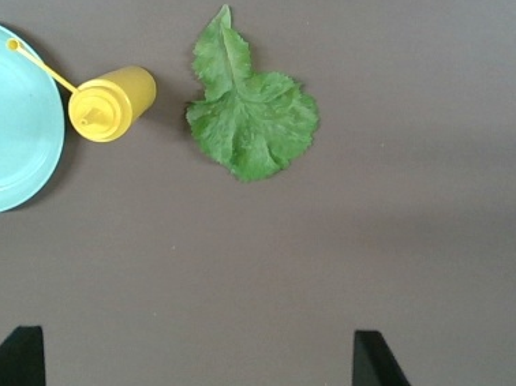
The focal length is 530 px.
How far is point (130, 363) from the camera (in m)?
0.597
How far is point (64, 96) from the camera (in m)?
0.530
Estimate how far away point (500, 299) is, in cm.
57.0
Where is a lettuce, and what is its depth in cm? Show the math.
Pixel: (249, 112)
Edges: (192, 54), (291, 160)
Span in the image = sqrt((291 - 192)^2 + (160 - 54)^2) = 145 px
True span ≈ 14.4 cm
Depth = focal length * true span / span in the image = 530 * 14.4 / 145 = 52.6 cm
